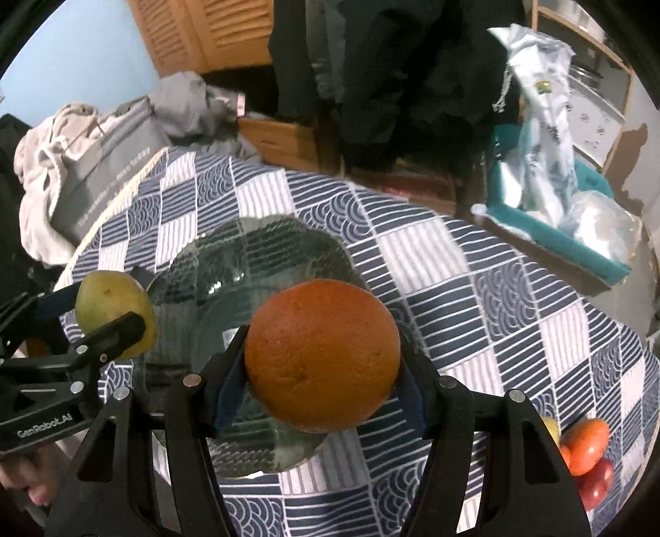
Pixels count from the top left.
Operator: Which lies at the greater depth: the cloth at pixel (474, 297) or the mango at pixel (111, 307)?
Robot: The more distant is the cloth.
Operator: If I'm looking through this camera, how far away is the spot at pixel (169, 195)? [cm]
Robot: Maybe 36.5 centimeters.
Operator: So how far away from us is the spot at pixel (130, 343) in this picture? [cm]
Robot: Looks like 11.4 centimeters.
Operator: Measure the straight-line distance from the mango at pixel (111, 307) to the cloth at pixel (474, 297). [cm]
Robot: Around 28.6 centimeters.
